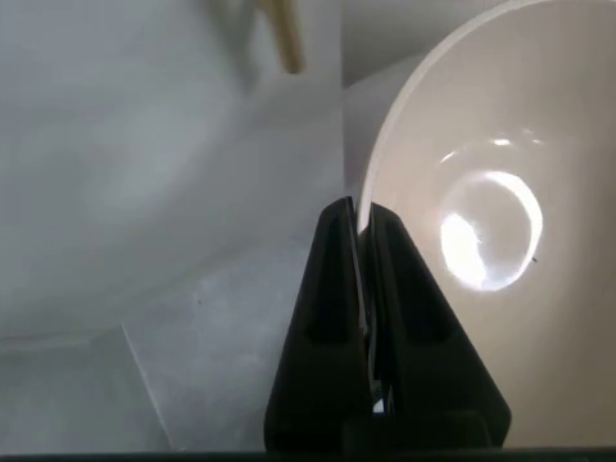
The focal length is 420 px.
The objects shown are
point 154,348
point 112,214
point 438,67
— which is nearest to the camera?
point 438,67

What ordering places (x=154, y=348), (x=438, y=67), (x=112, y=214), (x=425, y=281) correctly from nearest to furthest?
(x=425, y=281) → (x=438, y=67) → (x=112, y=214) → (x=154, y=348)

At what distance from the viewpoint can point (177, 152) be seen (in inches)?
9.18

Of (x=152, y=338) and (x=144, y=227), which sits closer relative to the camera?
(x=144, y=227)

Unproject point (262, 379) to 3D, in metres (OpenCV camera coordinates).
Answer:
(-0.072, 0.237, 0.671)

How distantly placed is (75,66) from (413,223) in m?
0.131

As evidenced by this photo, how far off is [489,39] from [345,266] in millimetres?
84

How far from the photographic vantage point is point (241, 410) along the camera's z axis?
66.4 cm

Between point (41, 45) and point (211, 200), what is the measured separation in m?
0.195

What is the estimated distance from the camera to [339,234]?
3.81 inches

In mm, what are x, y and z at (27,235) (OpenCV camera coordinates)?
(-156, 3, 240)

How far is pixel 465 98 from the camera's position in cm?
14.0

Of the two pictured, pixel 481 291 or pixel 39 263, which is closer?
pixel 481 291

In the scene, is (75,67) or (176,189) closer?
(75,67)

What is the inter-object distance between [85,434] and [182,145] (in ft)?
1.555

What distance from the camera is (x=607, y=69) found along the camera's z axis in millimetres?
134

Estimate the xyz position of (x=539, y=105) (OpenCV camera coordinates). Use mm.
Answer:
(85, -46, 149)

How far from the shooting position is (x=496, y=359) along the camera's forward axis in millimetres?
153

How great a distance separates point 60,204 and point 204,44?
0.399 ft

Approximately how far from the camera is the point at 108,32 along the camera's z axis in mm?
141

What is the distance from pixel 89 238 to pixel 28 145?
0.119 meters

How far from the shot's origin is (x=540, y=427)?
13.4 centimetres

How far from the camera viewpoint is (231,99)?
0.698ft
